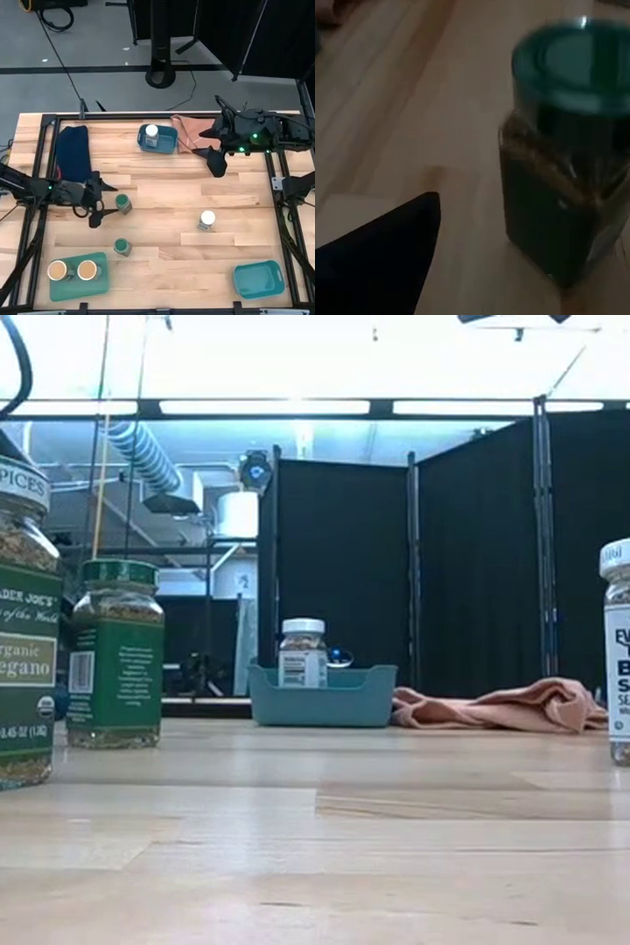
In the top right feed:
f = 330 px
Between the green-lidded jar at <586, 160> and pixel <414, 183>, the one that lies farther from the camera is pixel <414, 183>.
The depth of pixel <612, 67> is 81 millimetres.
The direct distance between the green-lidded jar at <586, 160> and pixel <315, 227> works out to 166 millimetres.
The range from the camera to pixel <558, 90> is 76 millimetres.
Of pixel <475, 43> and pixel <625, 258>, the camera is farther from pixel <475, 43>.
